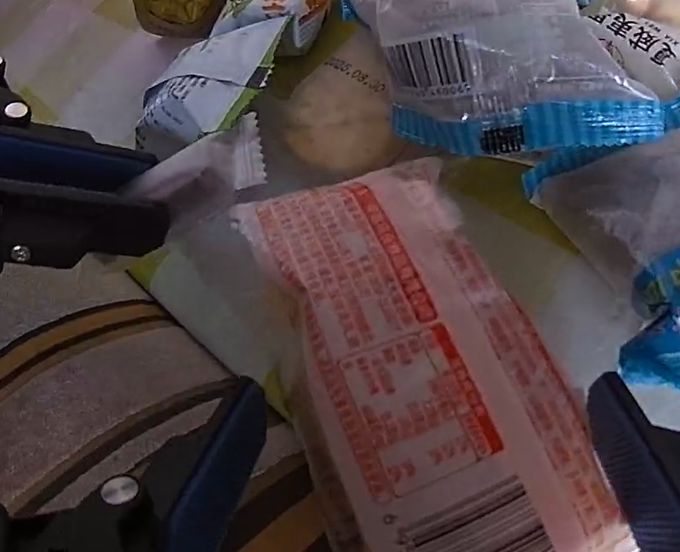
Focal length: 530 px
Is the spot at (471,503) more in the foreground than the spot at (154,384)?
yes

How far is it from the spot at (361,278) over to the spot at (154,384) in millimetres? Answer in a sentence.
The direct distance between the spot at (361,278) and the spot at (154,384) works out to 79 mm.

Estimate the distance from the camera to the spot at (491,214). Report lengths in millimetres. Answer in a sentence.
Relative to the camera, the spot at (491,214) sits at a depth of 150 mm.

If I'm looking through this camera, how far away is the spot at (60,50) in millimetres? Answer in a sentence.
Seen from the camera, the spot at (60,50) lies at a depth of 245 mm.

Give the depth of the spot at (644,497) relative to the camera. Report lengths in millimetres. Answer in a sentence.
The distance from the camera to the spot at (644,497) comes out to 74 mm.

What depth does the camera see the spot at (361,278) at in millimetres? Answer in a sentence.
The spot at (361,278) lies at roughly 99 mm from the camera.

